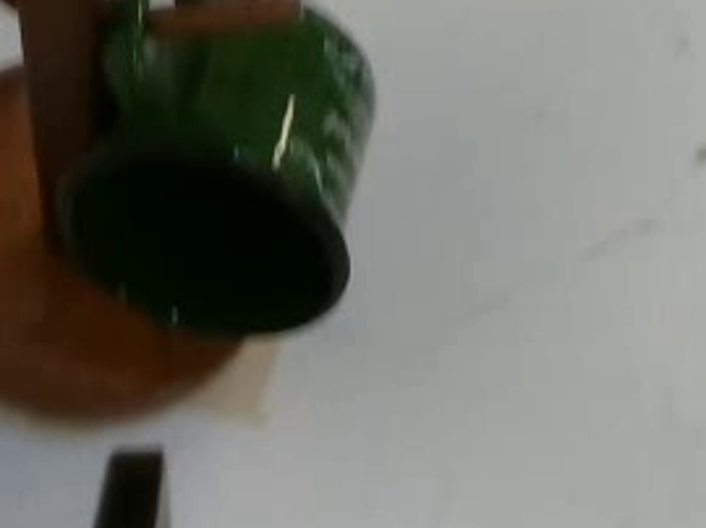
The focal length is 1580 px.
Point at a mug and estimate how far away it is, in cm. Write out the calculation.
Location: (205, 213)
Edges: (115, 129), (352, 193)
Apparent span = √((352 − 115)² + (193 − 129)²) = 245 px
Real span ≈ 7.3 cm
Distance = focal length × real span ÷ apparent span = 1580 × 7.3 ÷ 245 = 47.1 cm
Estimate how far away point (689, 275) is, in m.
0.580
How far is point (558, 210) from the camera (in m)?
0.593
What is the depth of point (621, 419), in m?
0.550
